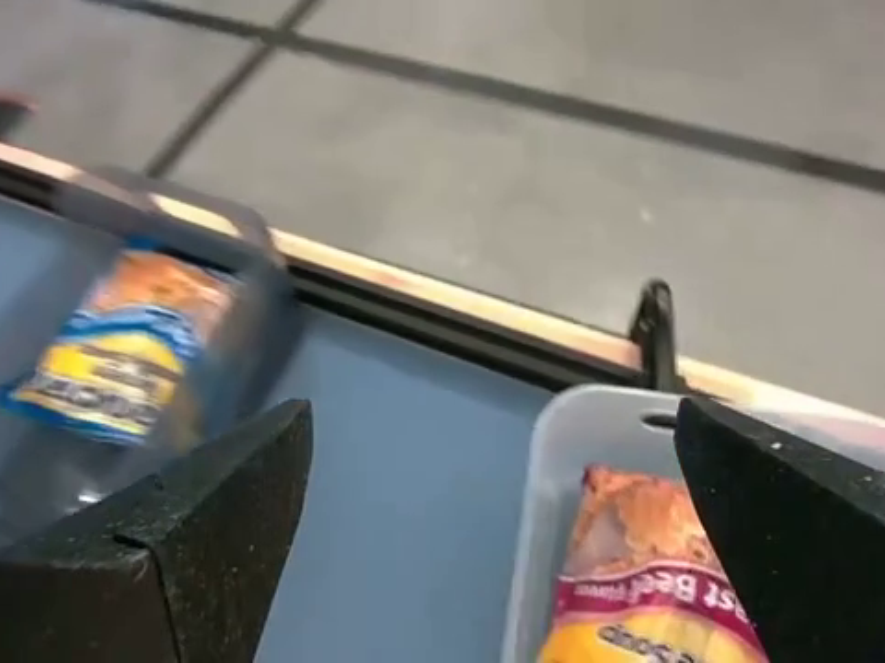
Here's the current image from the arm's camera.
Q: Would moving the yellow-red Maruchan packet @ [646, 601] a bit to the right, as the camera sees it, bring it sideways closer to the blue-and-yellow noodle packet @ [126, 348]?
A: no
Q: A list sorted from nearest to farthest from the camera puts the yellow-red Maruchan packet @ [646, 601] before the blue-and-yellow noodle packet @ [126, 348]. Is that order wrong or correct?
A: correct
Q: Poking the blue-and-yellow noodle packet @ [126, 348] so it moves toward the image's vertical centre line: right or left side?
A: left
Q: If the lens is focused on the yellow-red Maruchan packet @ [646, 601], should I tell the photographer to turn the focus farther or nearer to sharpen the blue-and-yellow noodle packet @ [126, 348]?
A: farther
